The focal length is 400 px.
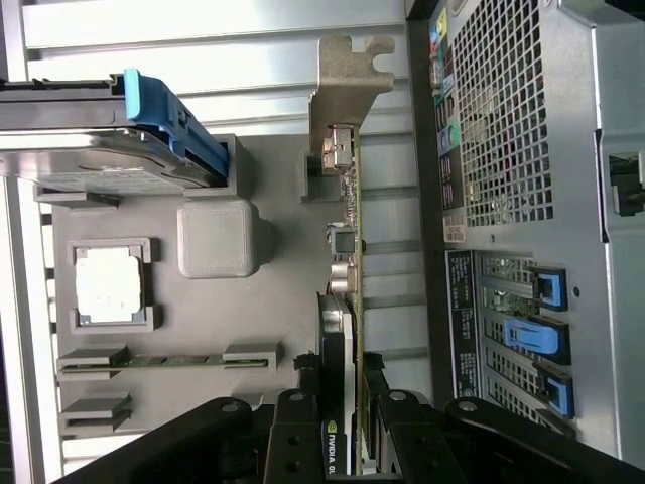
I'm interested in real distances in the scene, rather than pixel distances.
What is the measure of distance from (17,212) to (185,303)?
142mm

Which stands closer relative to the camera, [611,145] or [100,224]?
[611,145]

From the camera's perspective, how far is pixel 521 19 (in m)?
0.159

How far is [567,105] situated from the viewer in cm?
13.6

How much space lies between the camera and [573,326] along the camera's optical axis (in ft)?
0.465

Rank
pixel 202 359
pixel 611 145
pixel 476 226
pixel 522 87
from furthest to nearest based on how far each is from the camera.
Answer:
pixel 202 359 > pixel 476 226 > pixel 522 87 > pixel 611 145

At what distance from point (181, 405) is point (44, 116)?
0.725ft

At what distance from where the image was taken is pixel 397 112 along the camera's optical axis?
290mm

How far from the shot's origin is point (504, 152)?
7.25 inches

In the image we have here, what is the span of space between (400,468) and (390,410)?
0.95 inches

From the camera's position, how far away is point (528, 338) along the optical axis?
0.160 m

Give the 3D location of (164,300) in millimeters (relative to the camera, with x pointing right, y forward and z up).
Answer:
(-113, 286, -39)

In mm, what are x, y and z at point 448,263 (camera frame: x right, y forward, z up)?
(88, 275, -12)

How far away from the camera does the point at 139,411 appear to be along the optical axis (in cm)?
28.6

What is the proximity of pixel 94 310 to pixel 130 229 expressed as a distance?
61 mm

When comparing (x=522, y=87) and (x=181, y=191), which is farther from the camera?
(x=181, y=191)

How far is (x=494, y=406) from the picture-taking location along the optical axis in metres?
0.101

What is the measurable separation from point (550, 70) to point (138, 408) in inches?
12.49

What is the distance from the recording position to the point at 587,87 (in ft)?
0.412

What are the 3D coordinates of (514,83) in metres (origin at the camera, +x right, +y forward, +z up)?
(0.084, 0.171, 0.071)

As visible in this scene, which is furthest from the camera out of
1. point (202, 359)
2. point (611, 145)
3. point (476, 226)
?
point (202, 359)

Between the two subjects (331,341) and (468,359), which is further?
(468,359)

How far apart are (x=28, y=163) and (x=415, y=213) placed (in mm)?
230
